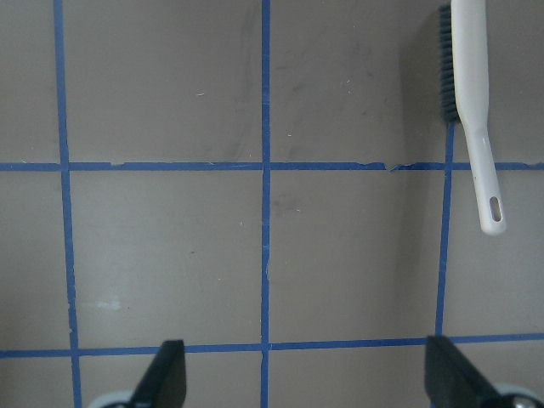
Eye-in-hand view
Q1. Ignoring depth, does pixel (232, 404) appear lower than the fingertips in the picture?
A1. Yes.

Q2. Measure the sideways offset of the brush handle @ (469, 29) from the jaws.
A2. Just about 20.3cm right.

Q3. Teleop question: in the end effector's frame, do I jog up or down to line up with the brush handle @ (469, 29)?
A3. You'd move up.

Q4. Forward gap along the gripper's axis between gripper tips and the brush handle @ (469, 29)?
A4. About 30.3cm along the axis.

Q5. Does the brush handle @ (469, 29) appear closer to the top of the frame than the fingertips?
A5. Yes.

